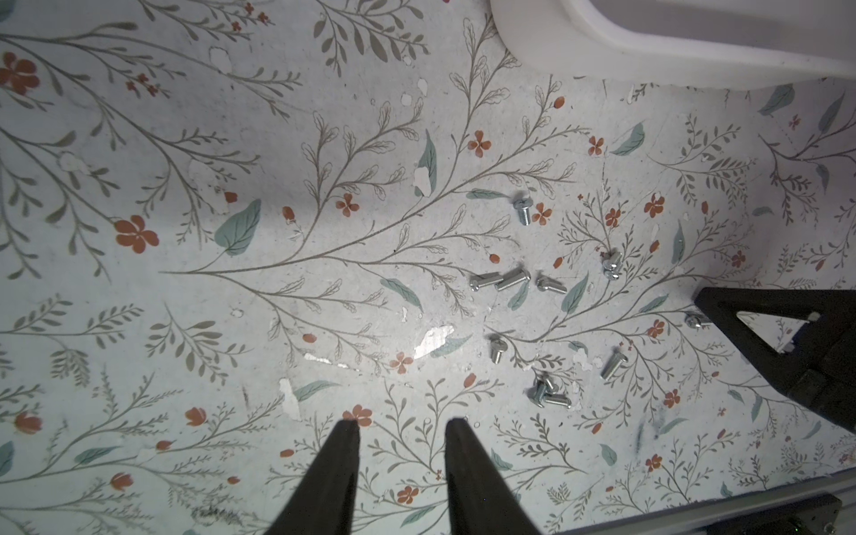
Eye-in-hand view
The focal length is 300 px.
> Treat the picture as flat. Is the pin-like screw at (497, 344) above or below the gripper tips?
above
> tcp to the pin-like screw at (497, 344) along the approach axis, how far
about 9.8 centimeters
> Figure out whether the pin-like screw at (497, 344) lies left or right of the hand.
right
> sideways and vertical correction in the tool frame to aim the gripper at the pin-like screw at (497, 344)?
right 6.1 centimeters / down 4.9 centimeters
